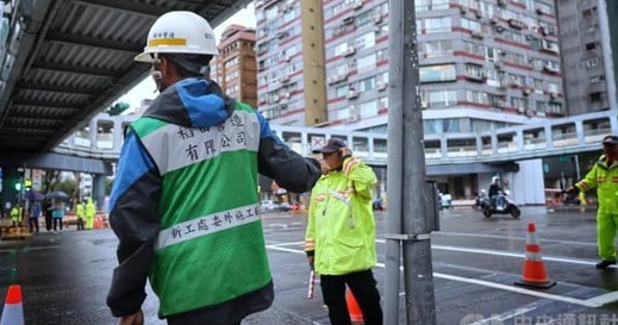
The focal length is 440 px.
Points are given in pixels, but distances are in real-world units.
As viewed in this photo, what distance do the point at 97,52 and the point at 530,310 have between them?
432 inches

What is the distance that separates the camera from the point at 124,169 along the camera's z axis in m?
1.75

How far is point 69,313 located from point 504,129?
47517mm

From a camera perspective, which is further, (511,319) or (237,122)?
(511,319)

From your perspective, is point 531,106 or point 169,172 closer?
point 169,172

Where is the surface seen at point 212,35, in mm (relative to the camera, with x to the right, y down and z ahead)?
(-479, -632, 2182)

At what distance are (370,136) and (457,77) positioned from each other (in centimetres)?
1139

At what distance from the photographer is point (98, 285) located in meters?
7.47

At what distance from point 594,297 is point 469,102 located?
1840 inches

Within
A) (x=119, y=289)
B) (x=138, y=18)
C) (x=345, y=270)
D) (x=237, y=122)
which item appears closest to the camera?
(x=119, y=289)

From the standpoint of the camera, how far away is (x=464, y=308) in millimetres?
5003

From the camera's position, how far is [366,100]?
53624 millimetres

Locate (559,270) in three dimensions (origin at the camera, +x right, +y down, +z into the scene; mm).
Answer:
(3864, 1676, 6805)

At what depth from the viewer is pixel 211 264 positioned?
6.02ft

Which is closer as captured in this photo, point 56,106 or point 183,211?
point 183,211

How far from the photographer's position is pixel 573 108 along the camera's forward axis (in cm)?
6374

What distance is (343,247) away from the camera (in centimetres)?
351

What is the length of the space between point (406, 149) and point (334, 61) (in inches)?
2233

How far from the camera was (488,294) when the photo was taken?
555 cm

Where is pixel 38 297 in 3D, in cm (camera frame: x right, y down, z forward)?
(-411, 205, 662)

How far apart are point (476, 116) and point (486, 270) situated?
1784 inches

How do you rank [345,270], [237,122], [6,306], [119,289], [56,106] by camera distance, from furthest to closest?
[56,106]
[345,270]
[6,306]
[237,122]
[119,289]

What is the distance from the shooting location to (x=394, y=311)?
3149mm
